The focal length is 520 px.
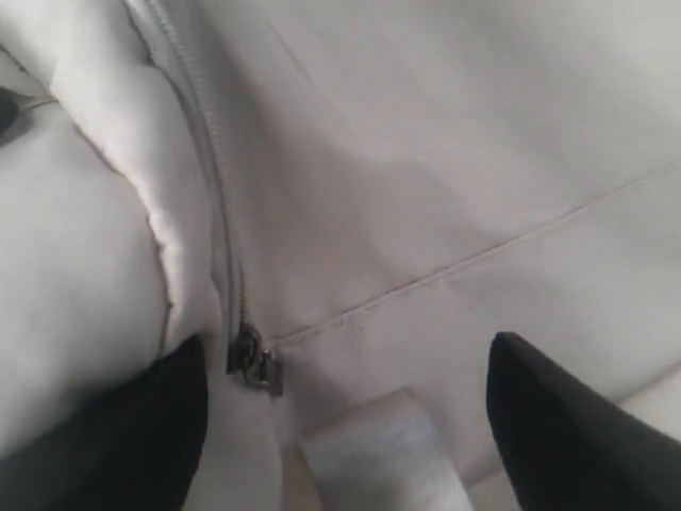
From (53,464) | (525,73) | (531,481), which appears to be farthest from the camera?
(525,73)

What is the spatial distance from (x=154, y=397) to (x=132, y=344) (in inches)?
0.45

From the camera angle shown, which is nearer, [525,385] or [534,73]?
[525,385]

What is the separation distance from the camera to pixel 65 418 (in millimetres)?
83

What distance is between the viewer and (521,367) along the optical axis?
9.9cm

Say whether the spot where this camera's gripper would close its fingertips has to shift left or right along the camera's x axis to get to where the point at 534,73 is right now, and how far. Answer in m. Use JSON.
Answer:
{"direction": "right", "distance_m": 0.094}

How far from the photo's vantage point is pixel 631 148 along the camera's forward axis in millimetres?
257

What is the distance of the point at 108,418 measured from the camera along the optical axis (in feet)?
0.267

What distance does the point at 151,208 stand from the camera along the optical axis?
104 mm

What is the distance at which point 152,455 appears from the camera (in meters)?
0.090

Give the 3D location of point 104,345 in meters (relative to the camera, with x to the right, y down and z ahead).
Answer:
(-0.041, 0.020, 0.092)

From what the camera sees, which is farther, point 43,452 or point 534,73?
point 534,73

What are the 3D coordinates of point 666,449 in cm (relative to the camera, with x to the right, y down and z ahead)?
(4.5, 3.0, 7.3)

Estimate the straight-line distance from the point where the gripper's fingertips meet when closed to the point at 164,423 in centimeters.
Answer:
4.2

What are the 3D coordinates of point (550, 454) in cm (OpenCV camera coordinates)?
(3.6, 3.7, 8.9)

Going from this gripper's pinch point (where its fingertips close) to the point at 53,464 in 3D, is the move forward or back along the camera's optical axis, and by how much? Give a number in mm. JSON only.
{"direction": "back", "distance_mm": 51}

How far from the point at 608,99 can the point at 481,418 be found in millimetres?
169

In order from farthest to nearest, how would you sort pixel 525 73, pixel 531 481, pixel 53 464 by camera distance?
pixel 525 73 > pixel 531 481 > pixel 53 464

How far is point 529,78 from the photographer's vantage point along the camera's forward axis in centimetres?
25.8

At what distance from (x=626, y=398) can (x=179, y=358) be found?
0.195 meters

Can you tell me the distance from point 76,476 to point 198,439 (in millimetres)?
48

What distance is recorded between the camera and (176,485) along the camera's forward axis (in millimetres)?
101

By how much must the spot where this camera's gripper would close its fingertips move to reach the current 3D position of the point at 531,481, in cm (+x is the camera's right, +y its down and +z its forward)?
(3.4, 1.4, -2.3)

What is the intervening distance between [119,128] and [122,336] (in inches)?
1.68

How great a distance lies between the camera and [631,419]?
0.270 feet

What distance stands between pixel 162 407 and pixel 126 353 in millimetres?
11

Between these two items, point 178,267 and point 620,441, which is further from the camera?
point 178,267
